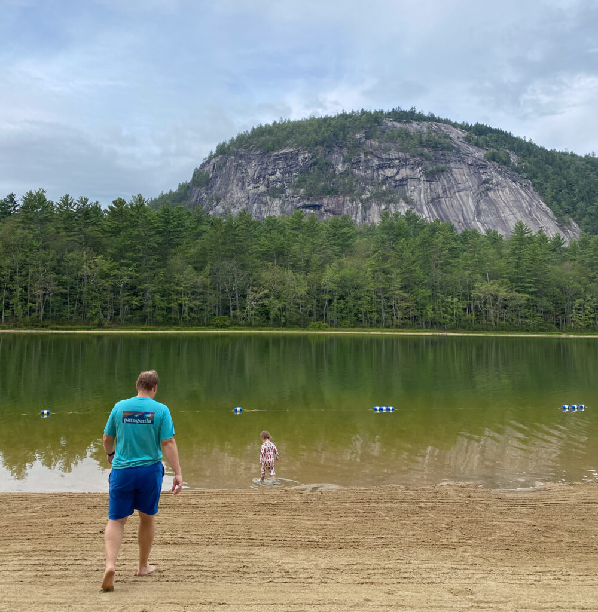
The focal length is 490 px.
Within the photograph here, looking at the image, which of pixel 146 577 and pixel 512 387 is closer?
pixel 146 577

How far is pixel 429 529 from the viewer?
273 inches

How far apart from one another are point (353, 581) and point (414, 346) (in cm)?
4797

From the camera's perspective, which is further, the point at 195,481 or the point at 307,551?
the point at 195,481

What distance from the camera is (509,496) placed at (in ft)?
29.1

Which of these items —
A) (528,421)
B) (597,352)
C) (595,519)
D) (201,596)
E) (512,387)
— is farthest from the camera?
(597,352)

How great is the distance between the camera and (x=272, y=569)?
17.4ft

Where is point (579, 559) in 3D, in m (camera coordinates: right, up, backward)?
(3.43, -3.09, -5.93)

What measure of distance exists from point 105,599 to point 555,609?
410 cm

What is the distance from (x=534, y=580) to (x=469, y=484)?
484 cm

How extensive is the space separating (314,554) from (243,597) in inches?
58.9

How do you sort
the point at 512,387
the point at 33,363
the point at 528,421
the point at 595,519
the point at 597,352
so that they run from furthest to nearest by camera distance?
the point at 597,352 → the point at 33,363 → the point at 512,387 → the point at 528,421 → the point at 595,519

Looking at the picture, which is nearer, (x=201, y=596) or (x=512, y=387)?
(x=201, y=596)

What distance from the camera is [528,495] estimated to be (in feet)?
29.6

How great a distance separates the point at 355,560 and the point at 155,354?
1309 inches

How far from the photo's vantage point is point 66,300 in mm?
75000

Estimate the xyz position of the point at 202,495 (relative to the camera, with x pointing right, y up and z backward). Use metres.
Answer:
(-1.68, -3.30, -8.45)

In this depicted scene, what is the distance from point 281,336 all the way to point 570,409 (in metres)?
50.2

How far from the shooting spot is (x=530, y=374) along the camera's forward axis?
29781 mm

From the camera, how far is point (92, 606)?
4.28 meters

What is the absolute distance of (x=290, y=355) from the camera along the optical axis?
3912 cm

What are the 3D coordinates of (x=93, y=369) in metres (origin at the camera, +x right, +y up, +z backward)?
(-11.51, -3.57, -27.25)

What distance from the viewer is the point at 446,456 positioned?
486 inches
